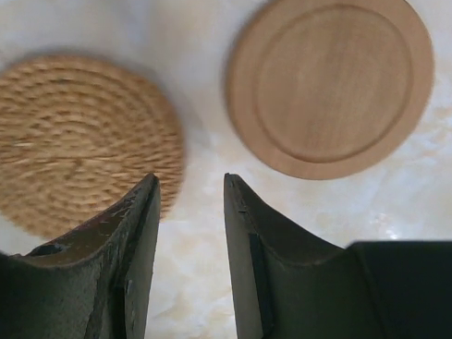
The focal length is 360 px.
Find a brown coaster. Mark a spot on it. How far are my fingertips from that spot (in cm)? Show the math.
Where the fingertips would meet: at (192, 186), depth ≈ 14.9 cm
Brown coaster: at (329, 78), depth ≈ 15.7 cm
Forward = object depth - fingertip depth = 15.7 - 14.9 = 0.8 cm
Right of the fingertips ≈ 5.9 cm
Down from the fingertips ≈ -4.5 cm
Distance = sqrt(forward^2 + right^2 + down^2) = sqrt(0.8^2 + 5.9^2 + (-4.5)^2) = 7.5 cm
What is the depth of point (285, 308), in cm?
5.6
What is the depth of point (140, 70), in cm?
16.0
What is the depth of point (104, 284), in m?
0.06
